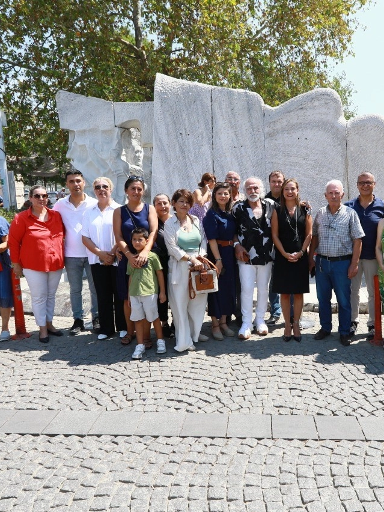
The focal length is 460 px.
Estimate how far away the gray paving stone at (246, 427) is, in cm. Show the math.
Opposite edges: (227, 425), (270, 426)
Actual span ≈ 29.6 cm
Span in pixels = √((270 - 227)² + (426 - 425)²) = 43 px
Distance from the camera = focal length × actual span / span in pixels = 460 × 29.6 / 43 = 316.7 cm
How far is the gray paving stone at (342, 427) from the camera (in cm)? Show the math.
Opposite edges: (316, 427), (360, 428)
Actual span ≈ 30.1 cm
Span in pixels = √((360 - 316)² + (428 - 427)²) = 44 px
Distance from the camera = focal length × actual span / span in pixels = 460 × 30.1 / 44 = 314.7 cm
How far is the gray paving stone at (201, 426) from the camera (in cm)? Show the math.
Opposite edges: (182, 425), (227, 426)
Actual span ≈ 30.6 cm
Span in pixels = √((227 - 182)² + (426 - 425)²) = 45 px
Distance from the camera = focal length × actual span / span in pixels = 460 × 30.6 / 45 = 312.8 cm
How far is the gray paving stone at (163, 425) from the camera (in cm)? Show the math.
Opposite edges: (139, 423), (182, 424)
Actual span ≈ 30.0 cm
Span in pixels = √((182 - 139)² + (424 - 423)²) = 43 px
Distance from the camera = focal length × actual span / span in pixels = 460 × 30.0 / 43 = 320.9 cm
